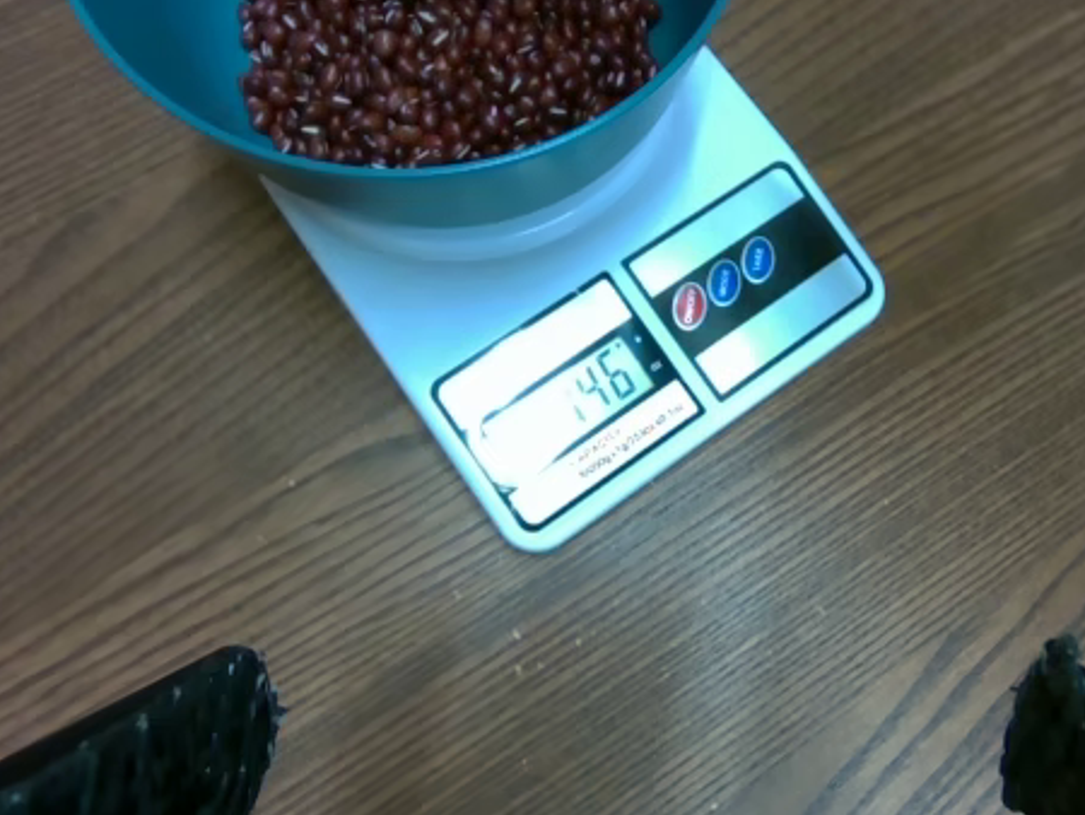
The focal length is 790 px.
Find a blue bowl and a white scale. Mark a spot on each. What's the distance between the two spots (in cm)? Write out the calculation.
Blue bowl: pixel (162, 27), depth ~ 20.4 cm
White scale: pixel (591, 326), depth ~ 24.9 cm
Offset across the image ~ 13.2 cm
Depth offset = 24.9 - 20.4 = 4.5 cm
Straight-line distance = sqrt(offset across the image**2 + depth offset**2) = sqrt(13.2**2 + 4.5**2) = 13.9 cm
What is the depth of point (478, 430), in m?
0.24
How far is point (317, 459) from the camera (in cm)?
25.3
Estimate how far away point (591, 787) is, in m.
0.24
